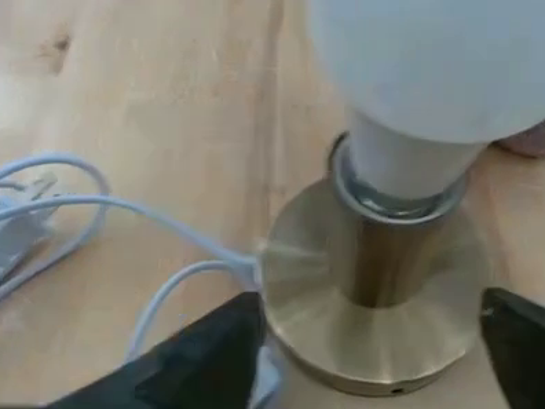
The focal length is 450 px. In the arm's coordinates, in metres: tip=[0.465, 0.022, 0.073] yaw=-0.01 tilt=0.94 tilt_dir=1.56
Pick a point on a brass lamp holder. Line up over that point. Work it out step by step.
Brass lamp holder: at (377, 271)
Going straight down, the gripper lands at: (365, 379)
Gap right in the image ≈ 0.004 m
Gap up in the image ≈ 0.024 m
Image right, in the arm's axes = (cos(yaw), sin(yaw)) = (cos(-0.01), sin(-0.01)) = (1.000, -0.010)
Image up, in the arm's axes = (-sin(yaw), cos(yaw)) = (0.010, 1.000)
Move = gap right × image right + gap up × image up = 0.004 × (1.000, -0.010) + 0.024 × (0.010, 1.000) = (0.004, 0.024) m
New position = tip + move = (0.465, 0.022) + (0.004, 0.024) = (0.469, 0.046) m
Length of the move = √(0.004² + 0.024²) = 0.024 m
Lined up before the move (within 0.02 m)? 0.024 ≥ 0.02, so no
